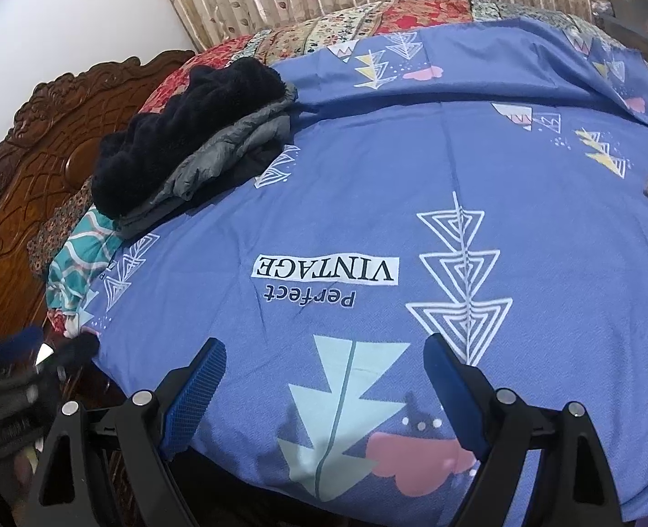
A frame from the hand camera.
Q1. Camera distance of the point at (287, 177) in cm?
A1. 45.0 centimetres.

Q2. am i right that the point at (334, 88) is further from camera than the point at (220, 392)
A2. Yes.

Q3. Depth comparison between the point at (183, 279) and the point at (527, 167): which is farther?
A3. The point at (183, 279).

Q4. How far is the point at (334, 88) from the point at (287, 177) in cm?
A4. 26.8 centimetres.

